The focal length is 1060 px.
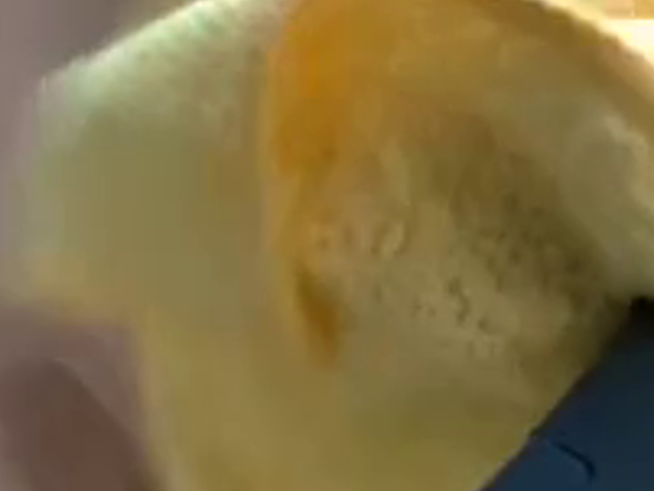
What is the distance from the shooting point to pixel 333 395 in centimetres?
12.2

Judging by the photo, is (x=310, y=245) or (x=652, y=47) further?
(x=310, y=245)

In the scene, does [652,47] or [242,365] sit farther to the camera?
[242,365]

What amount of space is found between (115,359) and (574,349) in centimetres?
8.7

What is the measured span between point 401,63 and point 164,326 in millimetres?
47

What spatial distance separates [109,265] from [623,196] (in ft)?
0.206

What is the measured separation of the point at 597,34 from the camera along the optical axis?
91 mm

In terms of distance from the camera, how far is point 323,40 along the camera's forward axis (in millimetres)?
104

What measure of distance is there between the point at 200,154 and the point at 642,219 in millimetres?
46

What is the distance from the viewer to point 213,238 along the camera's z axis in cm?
11.9

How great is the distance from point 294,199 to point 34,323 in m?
0.072

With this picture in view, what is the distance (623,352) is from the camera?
88mm

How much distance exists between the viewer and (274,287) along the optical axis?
0.117 m

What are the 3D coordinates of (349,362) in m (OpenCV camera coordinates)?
(0.003, 0.012, 0.118)

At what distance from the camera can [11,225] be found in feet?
0.554

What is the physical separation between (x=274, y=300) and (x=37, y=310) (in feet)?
0.209

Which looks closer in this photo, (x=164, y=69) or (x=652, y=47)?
(x=652, y=47)

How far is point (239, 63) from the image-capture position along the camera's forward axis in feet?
0.353

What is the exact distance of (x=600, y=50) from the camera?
3.57 inches

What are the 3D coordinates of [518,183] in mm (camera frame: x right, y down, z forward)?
(18, -6, 100)

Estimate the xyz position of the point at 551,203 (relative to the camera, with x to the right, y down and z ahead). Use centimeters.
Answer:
(2.1, -0.4, 9.9)
